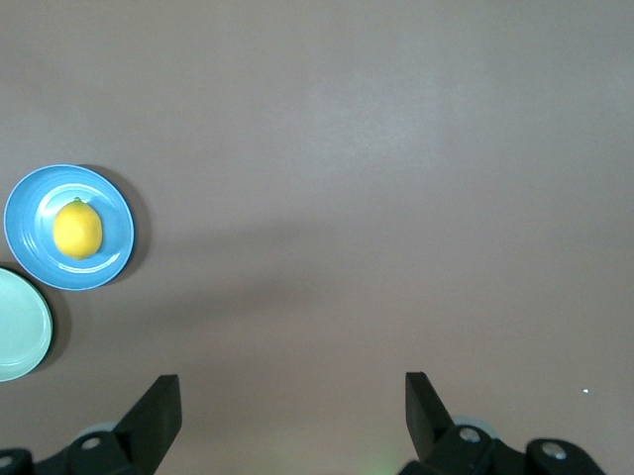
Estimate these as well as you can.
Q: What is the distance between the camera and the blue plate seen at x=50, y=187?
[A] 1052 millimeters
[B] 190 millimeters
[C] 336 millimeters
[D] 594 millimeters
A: D
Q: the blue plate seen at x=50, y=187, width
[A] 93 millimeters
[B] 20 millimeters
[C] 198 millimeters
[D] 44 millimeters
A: C
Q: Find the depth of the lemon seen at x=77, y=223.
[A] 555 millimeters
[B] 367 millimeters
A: A
